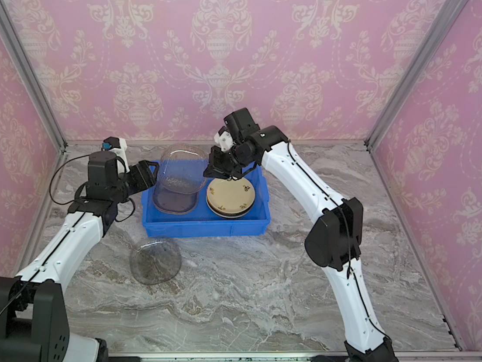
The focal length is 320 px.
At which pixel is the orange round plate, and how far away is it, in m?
(215, 211), 1.002 m
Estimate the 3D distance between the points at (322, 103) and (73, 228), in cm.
93.0
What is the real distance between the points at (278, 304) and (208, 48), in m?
0.754
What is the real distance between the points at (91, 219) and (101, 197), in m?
0.087
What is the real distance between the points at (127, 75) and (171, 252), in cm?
57.8
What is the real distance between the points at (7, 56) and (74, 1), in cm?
26.8
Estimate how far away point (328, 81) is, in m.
1.061
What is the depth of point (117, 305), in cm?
86.2
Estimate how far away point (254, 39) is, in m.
0.954
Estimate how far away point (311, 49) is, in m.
0.976
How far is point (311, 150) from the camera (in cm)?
121.9
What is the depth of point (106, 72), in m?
1.047
